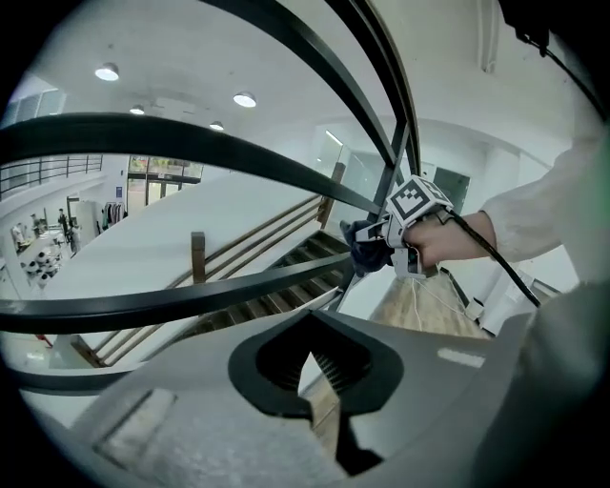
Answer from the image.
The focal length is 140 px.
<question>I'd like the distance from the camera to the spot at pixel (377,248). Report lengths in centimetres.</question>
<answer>around 28.9 centimetres</answer>
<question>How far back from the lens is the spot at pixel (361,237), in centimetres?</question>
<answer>around 30.9 centimetres</answer>
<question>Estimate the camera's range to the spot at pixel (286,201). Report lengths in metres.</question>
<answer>around 1.903 metres</answer>
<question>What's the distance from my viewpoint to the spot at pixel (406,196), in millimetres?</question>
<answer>around 203 millimetres</answer>
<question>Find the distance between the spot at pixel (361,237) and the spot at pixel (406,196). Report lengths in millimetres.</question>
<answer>around 131 millimetres</answer>
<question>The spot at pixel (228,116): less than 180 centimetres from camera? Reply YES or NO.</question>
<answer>NO</answer>
